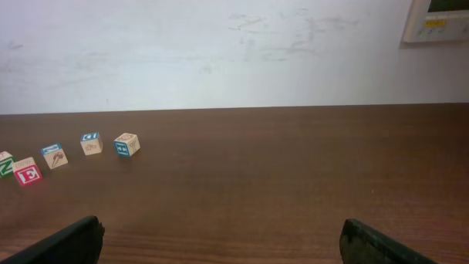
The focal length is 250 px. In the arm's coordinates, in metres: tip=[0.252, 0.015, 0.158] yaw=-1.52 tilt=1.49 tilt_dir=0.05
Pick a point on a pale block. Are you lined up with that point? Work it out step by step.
Pale block: at (53, 153)
Spot straight below the gripper: below the image
Gap right in the image ≈ -0.302 m
Gap up in the image ≈ 0.300 m
Image right, in the arm's axes = (cos(yaw), sin(yaw)) = (cos(-1.52), sin(-1.52)) = (0.051, -0.999)
Image up, in the arm's axes = (-sin(yaw), cos(yaw)) = (0.999, 0.051)
Move = gap right × image right + gap up × image up = -0.302 × (0.051, -0.999) + 0.300 × (0.999, 0.051) = (0.284, 0.317) m
New position = tip + move = (0.252, 0.015) + (0.284, 0.317) = (0.536, 0.332) m
Length of the move = √(0.284² + 0.317²) = 0.426 m
Lined up (within 0.02 m)? 0.426 ≥ 0.02, so no
